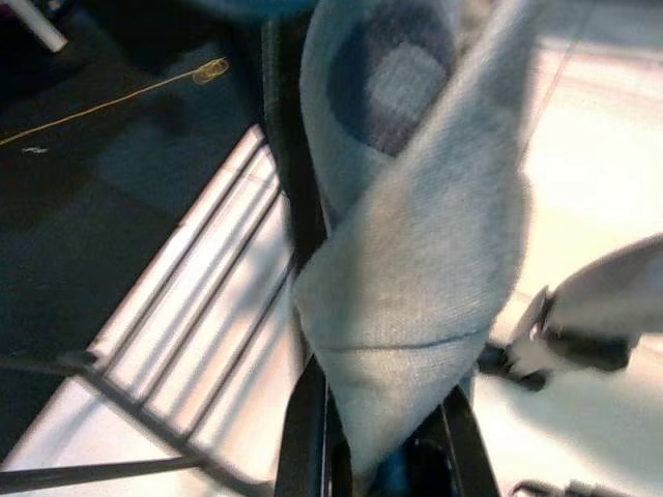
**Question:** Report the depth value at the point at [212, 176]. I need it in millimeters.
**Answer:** 1040 mm

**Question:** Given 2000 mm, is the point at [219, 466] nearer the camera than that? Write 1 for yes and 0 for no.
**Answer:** 1

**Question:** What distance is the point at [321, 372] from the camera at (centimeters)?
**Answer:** 7.6 cm

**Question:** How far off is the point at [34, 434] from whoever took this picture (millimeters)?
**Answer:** 860 mm

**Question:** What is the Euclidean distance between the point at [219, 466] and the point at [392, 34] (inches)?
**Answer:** 30.0 in

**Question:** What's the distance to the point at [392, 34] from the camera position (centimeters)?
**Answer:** 5.7 cm

